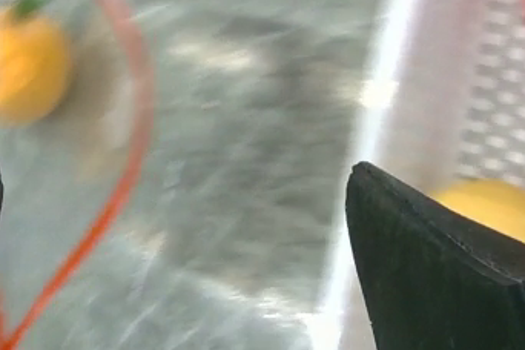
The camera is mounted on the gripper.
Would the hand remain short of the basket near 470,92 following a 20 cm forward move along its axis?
no
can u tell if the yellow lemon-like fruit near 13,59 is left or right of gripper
The answer is left.
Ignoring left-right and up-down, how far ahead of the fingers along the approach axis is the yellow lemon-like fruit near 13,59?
Looks like 19.8 cm.
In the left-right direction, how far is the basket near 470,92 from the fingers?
Probably 15.5 cm to the right.
